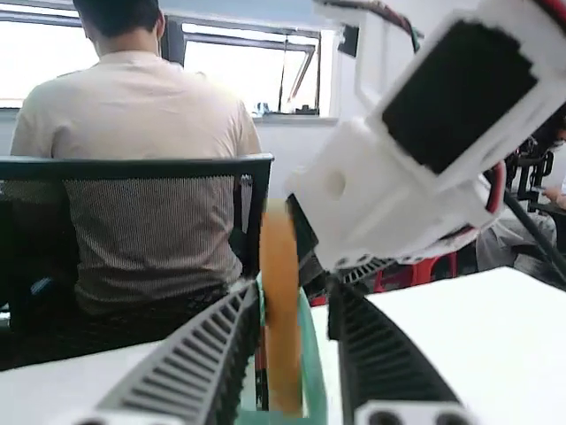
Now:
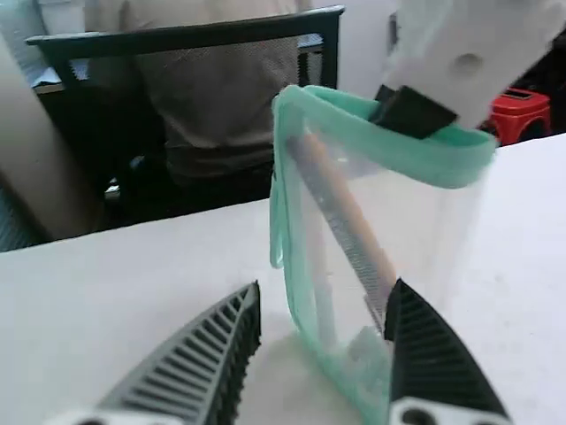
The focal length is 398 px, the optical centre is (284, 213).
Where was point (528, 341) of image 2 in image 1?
out of view
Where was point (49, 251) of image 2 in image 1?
out of view
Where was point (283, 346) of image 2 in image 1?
out of view
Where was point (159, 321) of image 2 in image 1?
out of view
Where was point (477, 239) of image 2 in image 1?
hidden
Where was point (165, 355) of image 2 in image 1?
on the gripper
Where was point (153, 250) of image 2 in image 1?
[53, 402]
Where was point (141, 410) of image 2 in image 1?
on the gripper
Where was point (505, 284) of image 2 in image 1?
out of view
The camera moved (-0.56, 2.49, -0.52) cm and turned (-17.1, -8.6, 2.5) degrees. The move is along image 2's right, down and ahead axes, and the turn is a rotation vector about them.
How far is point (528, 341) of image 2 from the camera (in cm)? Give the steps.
Match in image 1: out of view, so can't triangulate
Depth by eye ≈ 30.1 cm
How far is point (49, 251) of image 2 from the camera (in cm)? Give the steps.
Match in image 1: out of view, so can't triangulate
Depth by eye ≈ 54.3 cm
